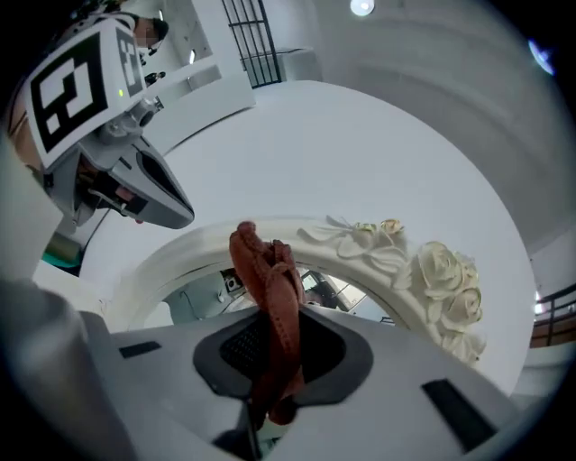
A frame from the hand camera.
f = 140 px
Measured in 3D, the distance from pixel [368, 278] to pixel [167, 262] is 259 mm.
The depth at pixel [318, 220] is 147 mm.
The Euclidean distance from pixel [251, 208] to pixel [200, 264] measures 108 mm.
The depth at pixel [200, 264] is 166 mm.
In terms of distance to the camera, between pixel [368, 278] and pixel [167, 262] the larger belongs to pixel [167, 262].
Of the two, pixel [397, 302] and pixel [251, 208], the farther is pixel [251, 208].
The estimated depth of pixel [397, 231] from the camera is 103 mm.
The Euclidean distance from pixel [318, 220] to pixel [397, 231] measures 79 mm.
